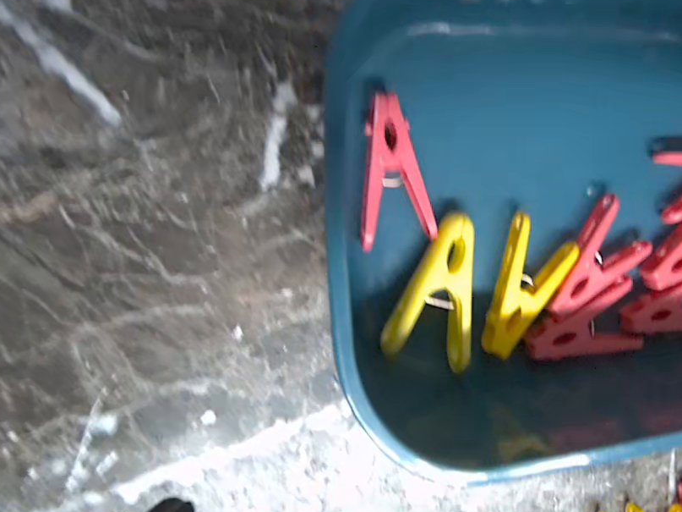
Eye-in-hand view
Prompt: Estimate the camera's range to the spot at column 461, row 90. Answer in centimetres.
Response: 22.7 centimetres

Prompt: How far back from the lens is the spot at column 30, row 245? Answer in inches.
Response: 8.8 inches

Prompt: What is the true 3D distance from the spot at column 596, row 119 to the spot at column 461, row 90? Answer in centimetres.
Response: 6.5 centimetres

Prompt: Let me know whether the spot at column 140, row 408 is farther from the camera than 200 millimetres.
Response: yes

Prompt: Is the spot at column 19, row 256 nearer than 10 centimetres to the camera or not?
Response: no

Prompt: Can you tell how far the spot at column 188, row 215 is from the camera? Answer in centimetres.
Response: 22.8 centimetres

